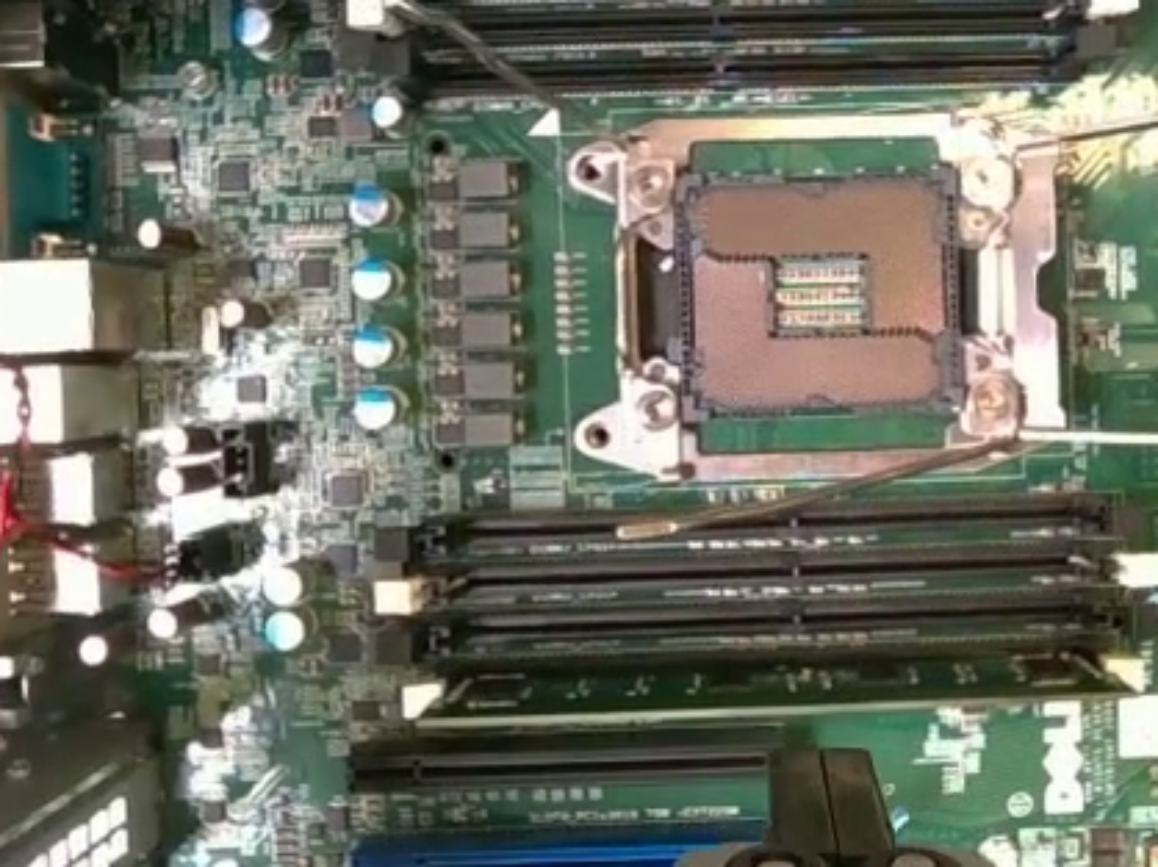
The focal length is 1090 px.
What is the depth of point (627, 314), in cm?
22.6
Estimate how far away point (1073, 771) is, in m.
0.234
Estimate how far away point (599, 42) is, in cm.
23.1
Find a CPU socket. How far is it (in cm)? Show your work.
Location: (829, 319)
Edges: (620, 303), (1035, 290)
Size in the image = √((1035 - 620)² + (303 - 290)²) = 415 px
Physical size ≈ 8.6 cm
Distance from the camera = focal length · physical size / size in the image = 1090 · 8.6 / 415 = 22.6 cm
